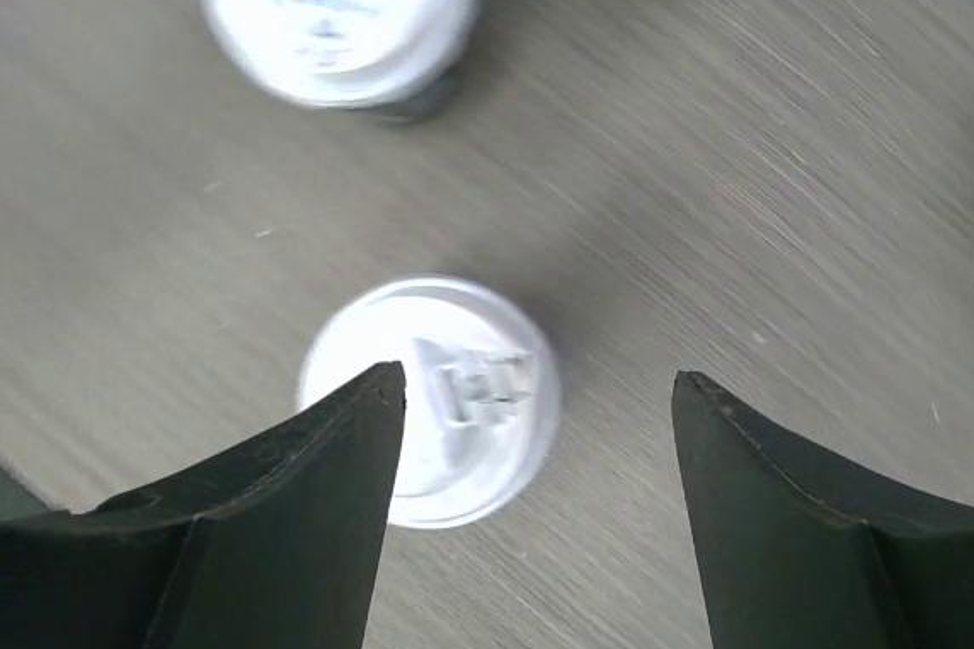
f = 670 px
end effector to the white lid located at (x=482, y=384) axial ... 2 in
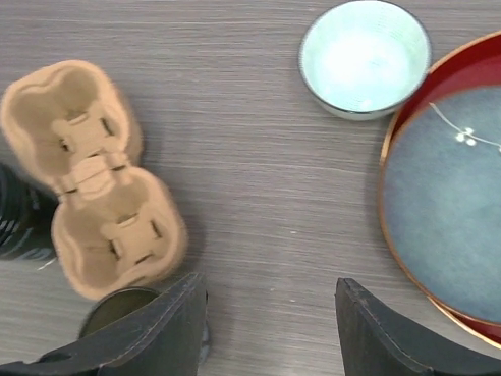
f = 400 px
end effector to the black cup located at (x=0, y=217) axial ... 5 in
